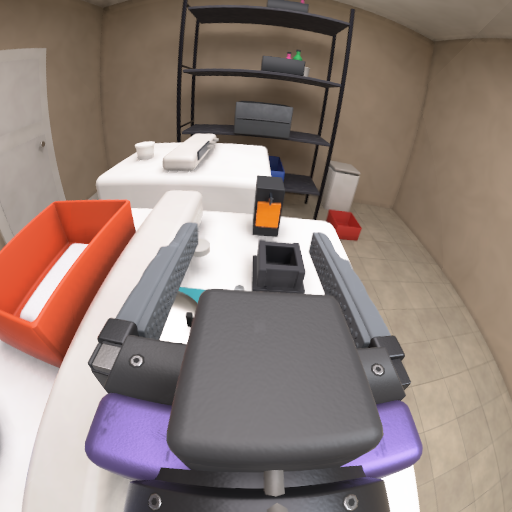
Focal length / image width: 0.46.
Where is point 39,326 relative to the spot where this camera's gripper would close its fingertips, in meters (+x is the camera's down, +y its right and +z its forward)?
(0.091, -0.240, 0.010)

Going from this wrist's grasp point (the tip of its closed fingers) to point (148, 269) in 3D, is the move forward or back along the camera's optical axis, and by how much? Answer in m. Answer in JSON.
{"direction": "back", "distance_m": 0.061}

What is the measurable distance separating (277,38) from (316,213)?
2069 mm

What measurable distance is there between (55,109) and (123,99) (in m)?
0.957

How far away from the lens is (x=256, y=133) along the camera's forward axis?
1842mm

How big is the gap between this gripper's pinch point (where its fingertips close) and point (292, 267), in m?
0.239

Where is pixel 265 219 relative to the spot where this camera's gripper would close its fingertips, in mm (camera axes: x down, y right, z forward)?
(-67, 22, 350)

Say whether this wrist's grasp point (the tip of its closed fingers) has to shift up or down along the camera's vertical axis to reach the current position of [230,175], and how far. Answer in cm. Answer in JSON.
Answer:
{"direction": "up", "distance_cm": 27.2}

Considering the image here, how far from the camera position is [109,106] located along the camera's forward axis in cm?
222.7

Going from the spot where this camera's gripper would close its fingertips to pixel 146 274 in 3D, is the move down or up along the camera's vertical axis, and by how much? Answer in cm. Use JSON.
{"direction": "down", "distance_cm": 2.2}

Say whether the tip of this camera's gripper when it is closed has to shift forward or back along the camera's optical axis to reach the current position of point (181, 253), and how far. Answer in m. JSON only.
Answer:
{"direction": "back", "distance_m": 0.043}

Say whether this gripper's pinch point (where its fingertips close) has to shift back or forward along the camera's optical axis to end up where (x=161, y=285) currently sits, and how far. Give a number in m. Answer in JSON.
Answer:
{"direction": "back", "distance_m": 0.069}

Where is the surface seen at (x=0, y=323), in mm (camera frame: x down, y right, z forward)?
(93, -353, 180)

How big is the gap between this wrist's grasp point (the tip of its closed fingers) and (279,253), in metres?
0.288

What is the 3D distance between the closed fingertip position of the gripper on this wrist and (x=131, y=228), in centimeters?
35.0

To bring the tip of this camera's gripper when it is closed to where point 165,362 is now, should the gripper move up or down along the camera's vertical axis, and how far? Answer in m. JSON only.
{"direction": "down", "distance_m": 0.041}

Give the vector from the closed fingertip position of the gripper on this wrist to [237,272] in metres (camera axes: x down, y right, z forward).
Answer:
(0.044, -0.034, 0.281)

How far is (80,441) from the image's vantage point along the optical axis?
12.8 cm

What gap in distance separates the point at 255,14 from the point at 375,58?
155.1 cm

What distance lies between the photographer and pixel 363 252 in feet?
7.112
